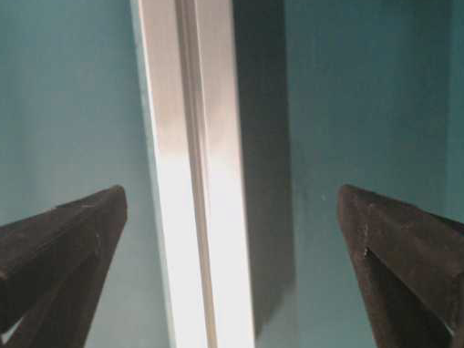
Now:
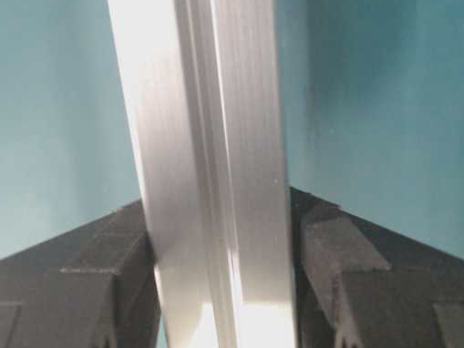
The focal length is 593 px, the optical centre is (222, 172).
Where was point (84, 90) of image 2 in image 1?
[14, 143]
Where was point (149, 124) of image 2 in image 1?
moved
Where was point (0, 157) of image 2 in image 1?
out of view
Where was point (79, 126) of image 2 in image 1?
[9, 188]
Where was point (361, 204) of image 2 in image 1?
hidden
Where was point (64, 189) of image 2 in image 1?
out of view
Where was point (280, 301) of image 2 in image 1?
out of view
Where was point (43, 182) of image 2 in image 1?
out of view
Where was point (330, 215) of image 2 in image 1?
on the gripper
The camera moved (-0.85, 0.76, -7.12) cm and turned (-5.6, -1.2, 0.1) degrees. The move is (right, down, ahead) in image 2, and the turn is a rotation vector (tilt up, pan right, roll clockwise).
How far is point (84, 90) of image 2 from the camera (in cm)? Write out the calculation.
Match in image 1: (14, 143)
Lens distortion: small
Corrected for the turn = (14, 143) rotated by (5.6, 1.2, -0.1) degrees = (26, 85)
Shift in x = 26 - 84 = -58 px
Pixels from centre = 26 - 222 = -196 px
Depth = (focal length * move right - pixels from centre * move ahead) / shift = (593 * (-0.85) - (-196) * (-7.12)) / (-58) = (-504.05 - 1395.52) / (-58) = -1899.57 / (-58) = 32.8 cm
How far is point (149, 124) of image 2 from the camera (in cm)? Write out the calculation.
Match in image 1: it moved, so can't triangulate
Depth by eye: about 11.2 cm
